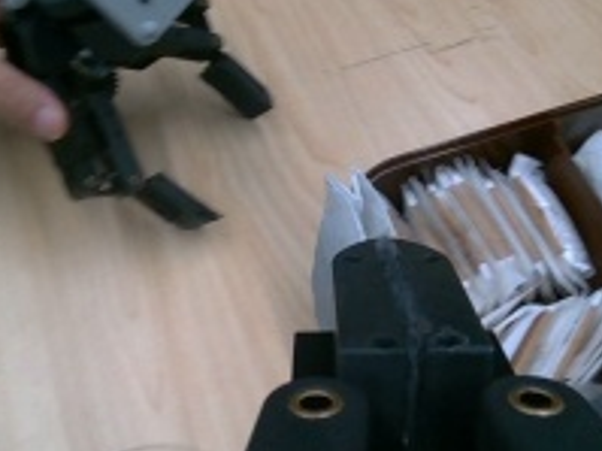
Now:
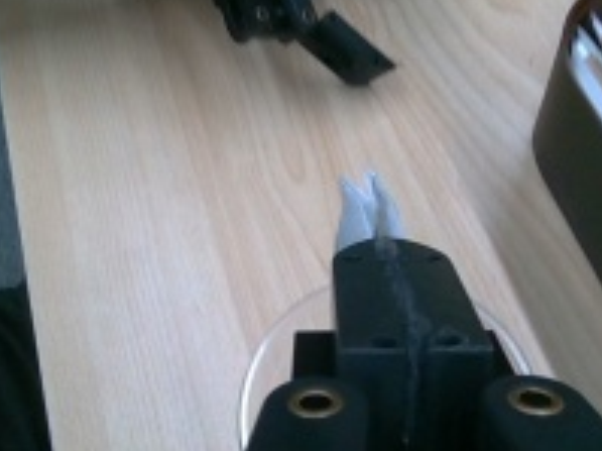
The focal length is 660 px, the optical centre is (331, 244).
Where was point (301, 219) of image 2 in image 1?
[131, 354]
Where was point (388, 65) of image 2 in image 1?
[213, 216]
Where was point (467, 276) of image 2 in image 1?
hidden
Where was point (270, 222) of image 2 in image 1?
[104, 357]
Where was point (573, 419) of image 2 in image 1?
on the gripper
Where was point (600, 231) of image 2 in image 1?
hidden
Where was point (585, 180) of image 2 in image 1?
hidden
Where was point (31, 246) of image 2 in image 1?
out of view
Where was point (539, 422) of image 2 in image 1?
on the gripper
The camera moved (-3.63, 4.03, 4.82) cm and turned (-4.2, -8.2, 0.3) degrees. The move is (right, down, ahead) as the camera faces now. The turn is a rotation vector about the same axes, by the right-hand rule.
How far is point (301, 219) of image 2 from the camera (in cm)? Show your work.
Match in image 1: (131, 354)
Lens distortion: small
Without the rotation = (131, 354) rotated by (4.2, 8.2, -0.3) degrees = (232, 303)
Parallax in y = 303 - 219 = 84 px
Pixels from centre = 303 - 244 = 59 px
Depth = (focal length × move down - pixels from centre × move ahead) / parallax = (660 × 4.03 - 59 × 4.82) / 84 = (2659.8 - 284.38) / 84 = 2375.42 / 84 = 28.3 cm
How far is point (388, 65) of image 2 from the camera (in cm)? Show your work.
Match in image 1: (213, 216)
Lens distortion: small
Without the rotation = (213, 216) rotated by (4.2, 8.2, -0.3) degrees = (308, 168)
Parallax in y = 168 - 65 = 103 px
Pixels from centre = 168 - 244 = -76 px
Depth = (focal length × move down - pixels from centre × move ahead) / parallax = (660 × 4.03 - (-76) × 4.82) / 103 = (2659.8 - (-366.32)) / 103 = 3026.12 / 103 = 29.4 cm
